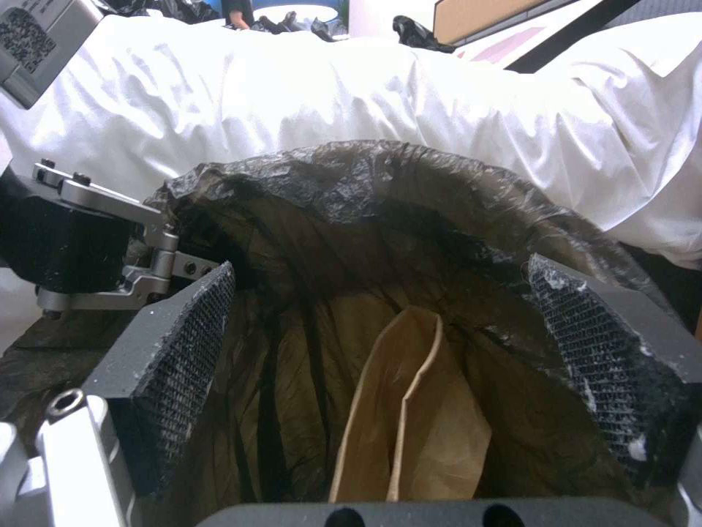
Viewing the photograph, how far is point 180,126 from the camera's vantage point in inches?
14.82

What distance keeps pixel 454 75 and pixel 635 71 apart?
0.303m

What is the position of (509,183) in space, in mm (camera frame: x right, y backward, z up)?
(72, -161, 27)

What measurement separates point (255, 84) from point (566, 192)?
484 mm

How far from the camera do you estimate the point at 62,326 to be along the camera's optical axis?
6.75 inches

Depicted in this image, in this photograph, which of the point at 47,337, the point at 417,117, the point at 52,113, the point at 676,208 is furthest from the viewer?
the point at 676,208

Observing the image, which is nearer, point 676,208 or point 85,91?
point 85,91

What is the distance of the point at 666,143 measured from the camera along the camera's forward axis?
562mm

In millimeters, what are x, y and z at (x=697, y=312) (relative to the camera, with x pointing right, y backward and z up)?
(788, -797, -87)

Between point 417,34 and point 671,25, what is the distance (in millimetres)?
952

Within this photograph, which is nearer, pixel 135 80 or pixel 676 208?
pixel 135 80

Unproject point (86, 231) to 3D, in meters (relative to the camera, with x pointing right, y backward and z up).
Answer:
(-0.122, -0.163, 0.011)

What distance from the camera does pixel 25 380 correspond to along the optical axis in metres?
0.160

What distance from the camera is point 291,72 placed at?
1.335 ft

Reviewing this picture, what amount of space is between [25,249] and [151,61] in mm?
264

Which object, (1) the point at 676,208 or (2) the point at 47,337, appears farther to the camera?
(1) the point at 676,208

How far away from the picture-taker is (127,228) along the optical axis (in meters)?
0.180

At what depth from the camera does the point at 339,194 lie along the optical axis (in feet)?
0.629

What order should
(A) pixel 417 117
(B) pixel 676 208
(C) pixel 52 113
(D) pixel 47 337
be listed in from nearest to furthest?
1. (D) pixel 47 337
2. (C) pixel 52 113
3. (A) pixel 417 117
4. (B) pixel 676 208

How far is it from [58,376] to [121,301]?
0.118 feet

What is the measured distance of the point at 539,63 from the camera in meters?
0.665

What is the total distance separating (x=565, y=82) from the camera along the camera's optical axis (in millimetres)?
599

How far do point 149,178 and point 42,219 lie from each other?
248 millimetres
